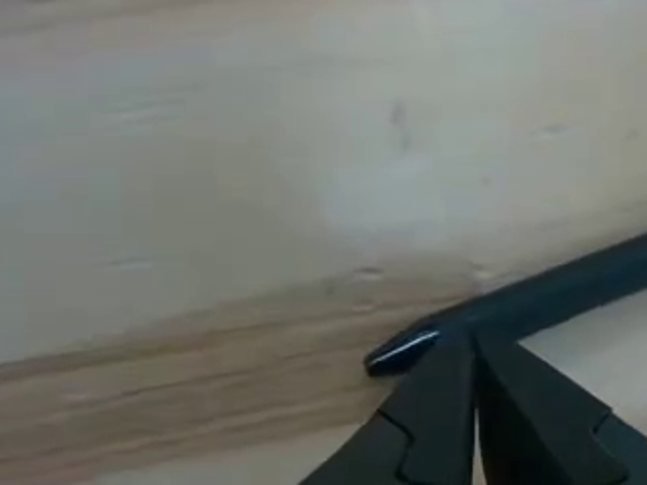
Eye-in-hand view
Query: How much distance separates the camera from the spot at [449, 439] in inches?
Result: About 2.6 inches
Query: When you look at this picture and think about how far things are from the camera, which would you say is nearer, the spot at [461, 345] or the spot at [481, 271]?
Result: The spot at [461, 345]
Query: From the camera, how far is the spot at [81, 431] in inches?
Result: About 4.3 inches
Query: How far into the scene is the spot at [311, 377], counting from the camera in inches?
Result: About 4.5 inches
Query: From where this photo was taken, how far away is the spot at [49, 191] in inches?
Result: About 4.2 inches
